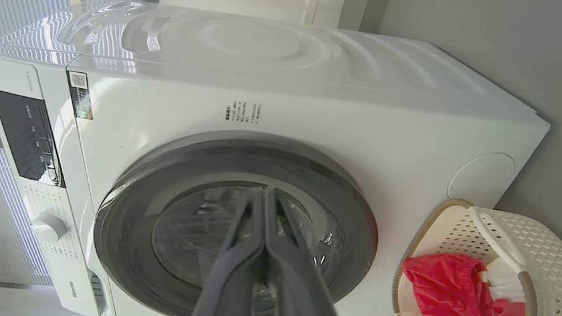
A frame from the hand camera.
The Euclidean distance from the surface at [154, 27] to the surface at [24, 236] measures 1.762 meters.
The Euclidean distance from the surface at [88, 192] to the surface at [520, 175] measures 0.686 meters.
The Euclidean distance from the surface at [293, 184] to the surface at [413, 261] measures 0.276 meters.
